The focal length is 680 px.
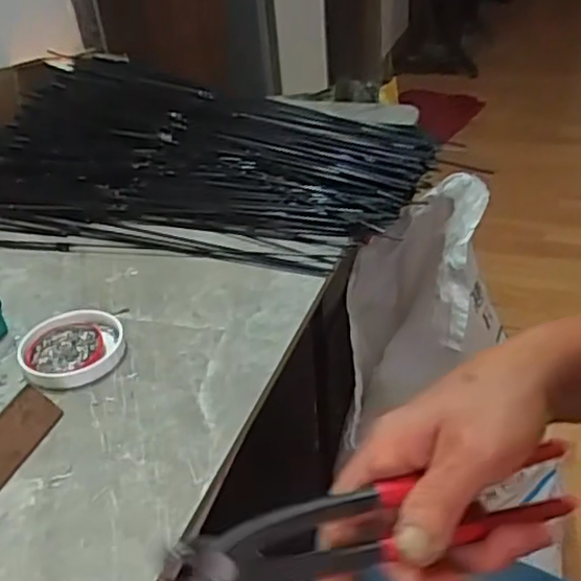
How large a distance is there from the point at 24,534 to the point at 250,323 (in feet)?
0.846

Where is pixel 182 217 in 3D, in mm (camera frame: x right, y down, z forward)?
(-124, -83, 782)

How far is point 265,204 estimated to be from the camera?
0.777 m

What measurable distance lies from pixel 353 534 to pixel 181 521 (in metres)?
0.167

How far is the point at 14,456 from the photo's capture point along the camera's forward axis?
0.491 m

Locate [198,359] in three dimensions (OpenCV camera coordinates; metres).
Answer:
(-0.079, 0.059, 0.578)

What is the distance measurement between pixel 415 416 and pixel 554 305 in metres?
1.930

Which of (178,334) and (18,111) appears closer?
(178,334)

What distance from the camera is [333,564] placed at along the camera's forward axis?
0.998 ft

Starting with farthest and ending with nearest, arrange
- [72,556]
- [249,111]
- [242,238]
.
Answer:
[249,111]
[242,238]
[72,556]

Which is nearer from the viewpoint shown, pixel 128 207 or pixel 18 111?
pixel 128 207

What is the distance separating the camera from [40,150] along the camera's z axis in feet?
2.866

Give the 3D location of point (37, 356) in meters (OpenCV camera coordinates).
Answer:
(-0.222, 0.058, 0.587)

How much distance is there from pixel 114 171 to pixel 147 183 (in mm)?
51

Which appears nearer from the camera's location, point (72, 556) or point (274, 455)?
point (72, 556)

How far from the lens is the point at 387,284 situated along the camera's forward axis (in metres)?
1.014

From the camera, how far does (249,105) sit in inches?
35.84

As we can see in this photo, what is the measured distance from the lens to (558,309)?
2.111 metres

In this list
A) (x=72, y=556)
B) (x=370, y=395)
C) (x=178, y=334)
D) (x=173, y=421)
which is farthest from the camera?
(x=370, y=395)

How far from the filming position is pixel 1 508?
459 mm

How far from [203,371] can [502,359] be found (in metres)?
0.294

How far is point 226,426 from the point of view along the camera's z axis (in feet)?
1.661

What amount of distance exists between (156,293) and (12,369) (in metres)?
0.154
